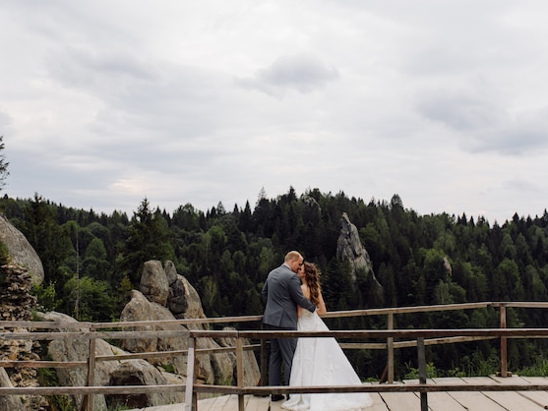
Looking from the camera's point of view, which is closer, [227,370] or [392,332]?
[392,332]

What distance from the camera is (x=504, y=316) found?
919cm

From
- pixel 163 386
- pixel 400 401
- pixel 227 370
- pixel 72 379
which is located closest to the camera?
pixel 163 386

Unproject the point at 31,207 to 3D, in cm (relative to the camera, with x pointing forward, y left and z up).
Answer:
(5710, 2168, -22)

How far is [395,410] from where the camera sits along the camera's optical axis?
24.1 feet

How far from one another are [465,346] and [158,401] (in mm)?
69381

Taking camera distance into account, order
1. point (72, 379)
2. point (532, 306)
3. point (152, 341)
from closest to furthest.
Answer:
point (532, 306)
point (72, 379)
point (152, 341)

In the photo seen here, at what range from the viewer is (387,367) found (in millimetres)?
8442

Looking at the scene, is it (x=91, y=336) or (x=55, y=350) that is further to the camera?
(x=55, y=350)

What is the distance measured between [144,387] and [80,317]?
38645mm

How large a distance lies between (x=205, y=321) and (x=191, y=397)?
7.98ft

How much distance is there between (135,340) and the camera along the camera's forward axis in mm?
25352

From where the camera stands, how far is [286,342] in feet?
25.4

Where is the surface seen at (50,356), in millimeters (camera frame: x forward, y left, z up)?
(18573, 6505, -4399)

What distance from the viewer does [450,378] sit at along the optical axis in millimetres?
9645

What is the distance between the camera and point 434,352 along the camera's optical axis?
245ft

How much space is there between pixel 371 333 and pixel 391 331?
292mm

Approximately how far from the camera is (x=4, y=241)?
2472cm

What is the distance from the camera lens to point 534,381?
910cm

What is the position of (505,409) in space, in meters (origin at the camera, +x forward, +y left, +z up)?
(7.39, -2.66, -2.35)

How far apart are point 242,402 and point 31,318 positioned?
52.5 feet

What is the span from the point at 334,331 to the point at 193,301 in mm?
37581

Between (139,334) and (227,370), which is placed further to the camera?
(227,370)
